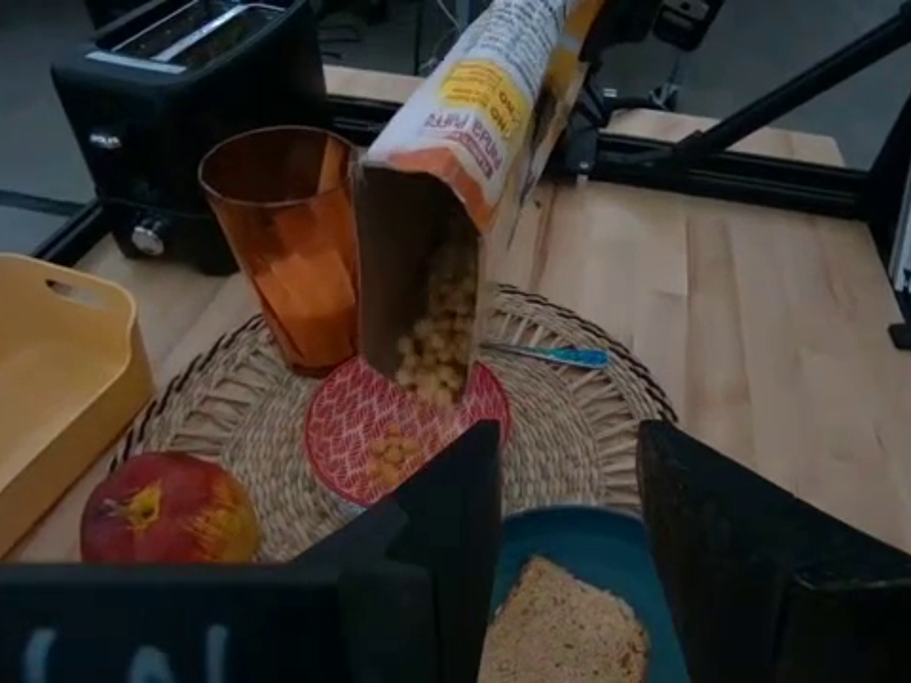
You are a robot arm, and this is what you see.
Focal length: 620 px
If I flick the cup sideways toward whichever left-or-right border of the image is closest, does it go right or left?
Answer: Left
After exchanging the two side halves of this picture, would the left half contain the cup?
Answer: No
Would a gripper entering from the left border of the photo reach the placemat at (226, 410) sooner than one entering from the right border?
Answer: Yes
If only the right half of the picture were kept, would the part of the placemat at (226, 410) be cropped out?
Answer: Yes
